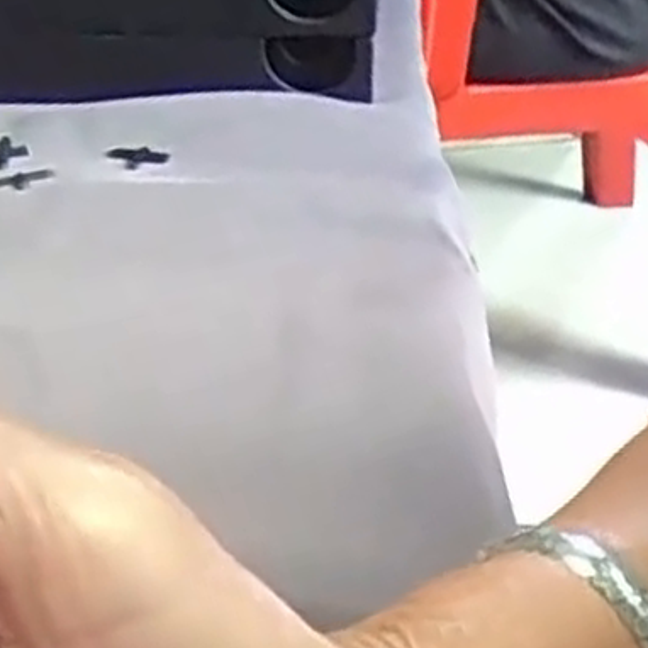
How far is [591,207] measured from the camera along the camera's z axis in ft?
4.80

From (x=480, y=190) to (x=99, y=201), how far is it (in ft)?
3.37

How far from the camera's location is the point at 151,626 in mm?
144

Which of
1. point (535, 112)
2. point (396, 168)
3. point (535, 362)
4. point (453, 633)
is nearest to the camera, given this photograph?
point (453, 633)

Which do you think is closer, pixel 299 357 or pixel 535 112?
pixel 299 357

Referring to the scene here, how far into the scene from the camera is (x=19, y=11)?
0.46m

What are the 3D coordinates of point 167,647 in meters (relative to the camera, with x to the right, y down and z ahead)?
(-0.018, 0.037, 0.144)

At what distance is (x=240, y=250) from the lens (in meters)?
0.40

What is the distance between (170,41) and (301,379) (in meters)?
0.17

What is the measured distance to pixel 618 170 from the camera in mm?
1459

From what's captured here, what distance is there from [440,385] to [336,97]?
0.521 ft

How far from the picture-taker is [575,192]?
4.847 ft

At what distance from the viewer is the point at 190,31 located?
1.531 feet

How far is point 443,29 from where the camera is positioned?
898 mm

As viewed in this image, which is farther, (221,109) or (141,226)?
(221,109)

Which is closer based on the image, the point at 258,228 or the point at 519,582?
the point at 519,582

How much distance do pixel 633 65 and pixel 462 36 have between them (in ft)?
0.50

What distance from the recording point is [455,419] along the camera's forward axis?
351 millimetres

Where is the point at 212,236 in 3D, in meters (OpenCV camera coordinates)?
(-0.035, -0.028, 0.402)

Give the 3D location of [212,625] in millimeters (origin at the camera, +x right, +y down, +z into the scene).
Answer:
(-13, 35, 148)

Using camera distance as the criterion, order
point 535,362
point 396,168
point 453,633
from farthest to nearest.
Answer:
point 535,362, point 396,168, point 453,633

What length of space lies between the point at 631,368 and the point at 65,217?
2.938 feet

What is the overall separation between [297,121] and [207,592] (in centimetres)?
32.6
